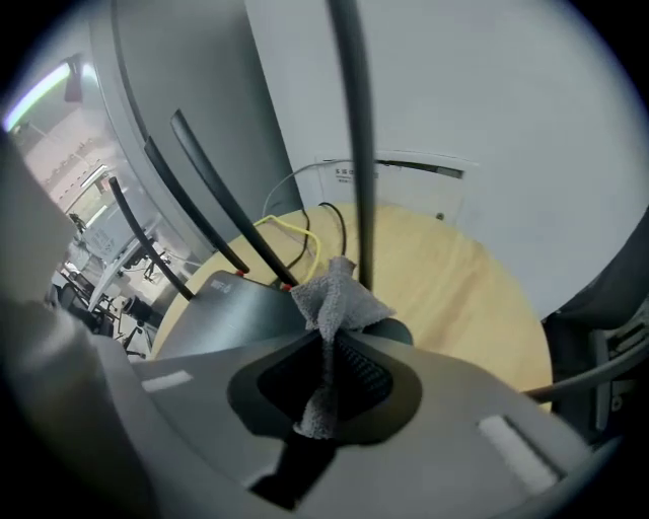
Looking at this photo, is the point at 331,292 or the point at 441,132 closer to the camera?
the point at 331,292

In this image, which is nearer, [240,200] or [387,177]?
[387,177]

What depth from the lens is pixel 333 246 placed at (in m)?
0.245

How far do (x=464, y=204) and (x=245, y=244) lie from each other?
1.376 feet

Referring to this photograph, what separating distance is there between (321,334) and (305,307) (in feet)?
0.079

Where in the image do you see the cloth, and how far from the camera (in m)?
[336,295], 0.106 m

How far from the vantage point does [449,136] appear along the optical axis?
0.550 ft

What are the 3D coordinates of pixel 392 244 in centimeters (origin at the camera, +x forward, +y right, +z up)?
(22.4, 10.2, 1.8)

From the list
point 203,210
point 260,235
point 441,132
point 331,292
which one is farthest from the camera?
point 203,210

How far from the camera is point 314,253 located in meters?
0.238

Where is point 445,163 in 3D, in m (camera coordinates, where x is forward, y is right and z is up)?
(0.201, 0.207, 0.161)

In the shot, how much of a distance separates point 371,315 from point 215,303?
17.3 centimetres

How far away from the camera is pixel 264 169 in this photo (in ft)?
1.499

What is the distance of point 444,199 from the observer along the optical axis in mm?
219

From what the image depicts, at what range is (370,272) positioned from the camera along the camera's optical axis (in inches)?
4.33

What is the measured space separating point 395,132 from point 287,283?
301 mm

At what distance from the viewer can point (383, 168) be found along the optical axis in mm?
259

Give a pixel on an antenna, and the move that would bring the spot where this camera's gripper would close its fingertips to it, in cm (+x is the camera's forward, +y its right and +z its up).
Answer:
[353,142], offset (-6.0, 1.7, 9.4)

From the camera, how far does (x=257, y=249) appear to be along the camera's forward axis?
5.30 inches
